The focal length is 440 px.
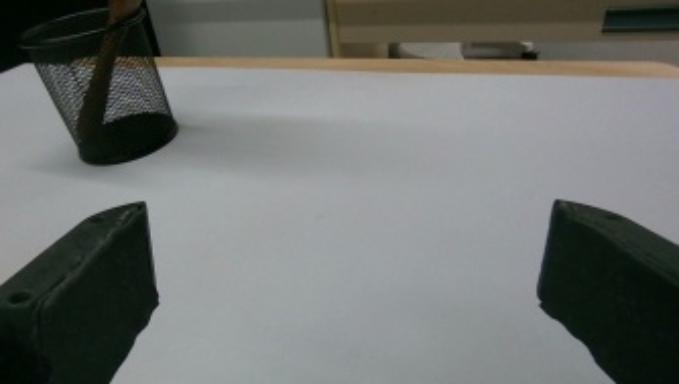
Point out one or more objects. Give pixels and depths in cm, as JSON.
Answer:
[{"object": "brush handle", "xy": [114, 21], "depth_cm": 29.0}, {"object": "cup", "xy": [104, 80], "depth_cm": 29.5}]

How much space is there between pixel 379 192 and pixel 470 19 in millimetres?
1282

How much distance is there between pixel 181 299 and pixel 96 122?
0.18 m

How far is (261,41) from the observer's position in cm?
161.0

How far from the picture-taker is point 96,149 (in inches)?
12.58

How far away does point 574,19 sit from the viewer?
1273mm

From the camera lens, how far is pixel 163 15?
169.1 cm

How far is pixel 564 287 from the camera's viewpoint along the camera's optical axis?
93 mm

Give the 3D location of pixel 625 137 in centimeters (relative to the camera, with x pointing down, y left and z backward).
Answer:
(-3.3, -17.3, -28.1)

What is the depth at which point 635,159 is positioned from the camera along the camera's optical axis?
0.26 meters

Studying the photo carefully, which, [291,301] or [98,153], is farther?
[98,153]

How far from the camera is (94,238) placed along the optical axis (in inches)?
2.94

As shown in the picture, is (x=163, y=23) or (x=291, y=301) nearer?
(x=291, y=301)

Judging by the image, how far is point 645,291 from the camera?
7.4cm

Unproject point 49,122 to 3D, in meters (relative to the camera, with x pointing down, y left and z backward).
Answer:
(-0.069, 0.288, -0.417)

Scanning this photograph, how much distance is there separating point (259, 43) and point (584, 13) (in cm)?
103.4

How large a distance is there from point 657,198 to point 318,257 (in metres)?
0.17

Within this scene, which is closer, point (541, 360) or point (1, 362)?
point (1, 362)
